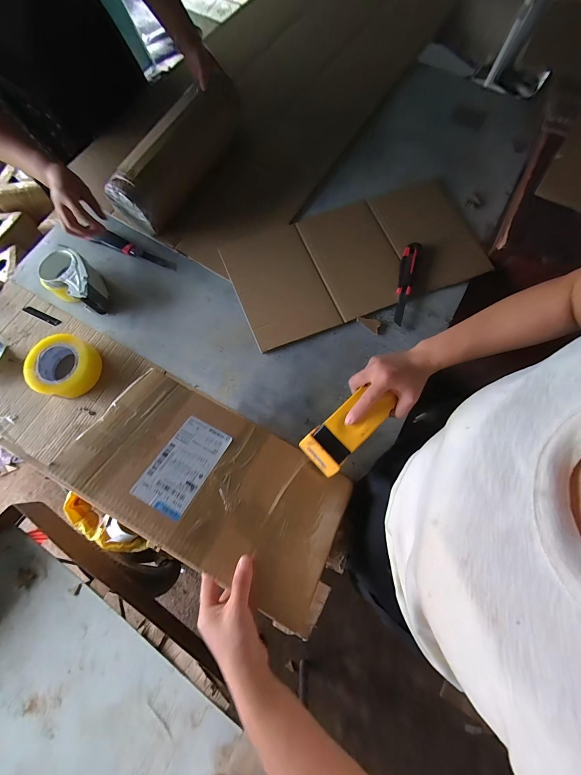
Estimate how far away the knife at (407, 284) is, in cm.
65.9
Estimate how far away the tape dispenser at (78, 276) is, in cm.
62.5
